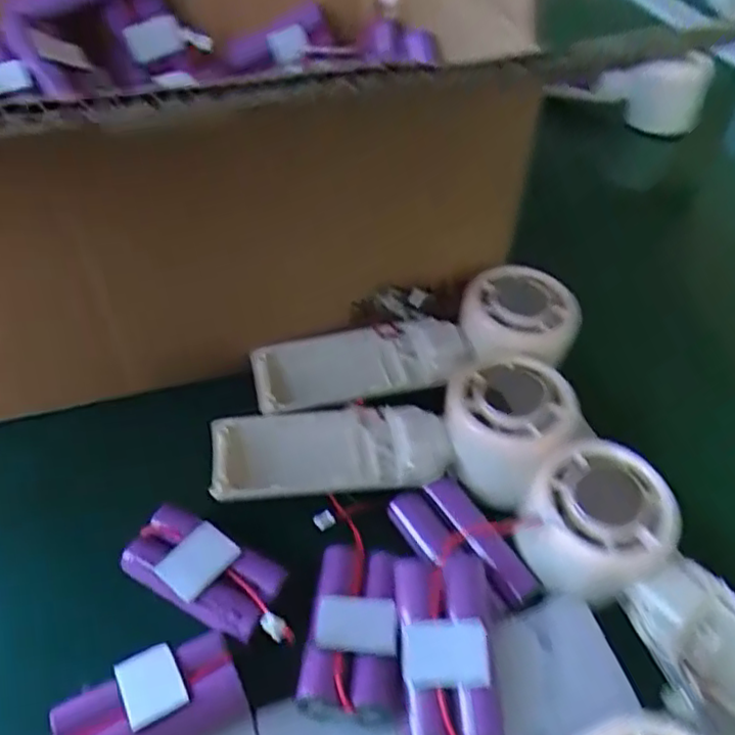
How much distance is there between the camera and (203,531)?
28.7cm

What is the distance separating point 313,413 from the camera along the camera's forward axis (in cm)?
32.7

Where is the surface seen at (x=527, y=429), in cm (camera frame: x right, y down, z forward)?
(7.0, 2.7, 28.8)

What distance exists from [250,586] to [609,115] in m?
0.511

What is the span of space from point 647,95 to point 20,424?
21.55 inches

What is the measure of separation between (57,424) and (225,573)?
13.6 centimetres

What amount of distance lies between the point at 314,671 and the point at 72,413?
7.46 inches

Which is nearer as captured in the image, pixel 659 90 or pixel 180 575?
pixel 180 575

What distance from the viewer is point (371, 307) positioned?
1.165ft

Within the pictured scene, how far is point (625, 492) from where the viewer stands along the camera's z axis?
268 mm

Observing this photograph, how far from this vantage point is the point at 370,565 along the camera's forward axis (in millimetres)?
282

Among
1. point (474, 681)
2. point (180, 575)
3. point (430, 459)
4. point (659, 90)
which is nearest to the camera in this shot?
point (474, 681)

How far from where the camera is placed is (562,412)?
296 millimetres

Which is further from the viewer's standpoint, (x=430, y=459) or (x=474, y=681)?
(x=430, y=459)

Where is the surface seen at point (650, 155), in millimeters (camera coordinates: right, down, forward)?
(264, -197, 619)

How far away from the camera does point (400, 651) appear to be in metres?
0.246

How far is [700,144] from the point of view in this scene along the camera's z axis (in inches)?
24.61

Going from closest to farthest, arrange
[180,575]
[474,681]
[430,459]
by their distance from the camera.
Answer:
1. [474,681]
2. [180,575]
3. [430,459]

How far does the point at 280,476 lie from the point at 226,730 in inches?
4.04

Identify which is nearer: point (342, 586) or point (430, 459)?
point (342, 586)

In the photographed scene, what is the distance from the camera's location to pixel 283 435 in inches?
12.49

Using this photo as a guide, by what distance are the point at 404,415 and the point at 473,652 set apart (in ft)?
0.390

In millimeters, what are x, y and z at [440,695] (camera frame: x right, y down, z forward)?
(26, 118, 240)
